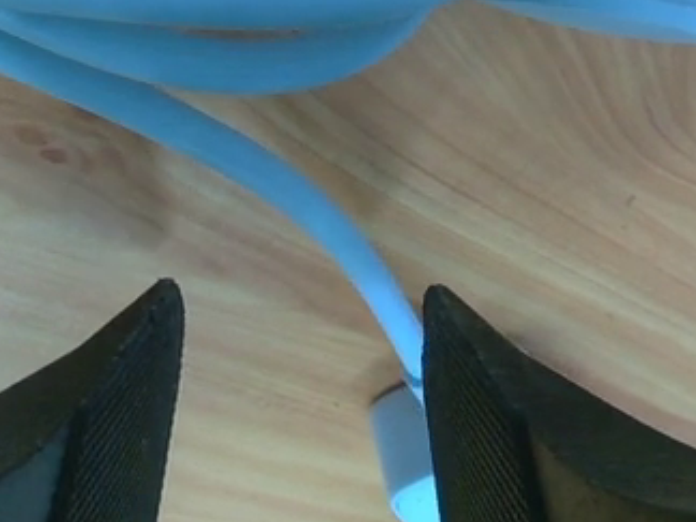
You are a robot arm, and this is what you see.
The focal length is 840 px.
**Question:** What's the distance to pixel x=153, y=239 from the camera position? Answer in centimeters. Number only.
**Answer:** 15.7

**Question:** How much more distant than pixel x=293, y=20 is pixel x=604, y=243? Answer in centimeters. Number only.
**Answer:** 9.9

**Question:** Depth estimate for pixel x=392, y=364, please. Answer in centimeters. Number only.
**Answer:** 19.9

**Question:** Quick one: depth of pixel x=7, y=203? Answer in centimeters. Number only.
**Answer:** 14.3

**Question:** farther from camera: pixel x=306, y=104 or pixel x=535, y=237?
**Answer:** pixel x=535, y=237

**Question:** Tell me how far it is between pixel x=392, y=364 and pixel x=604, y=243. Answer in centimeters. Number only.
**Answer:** 5.5

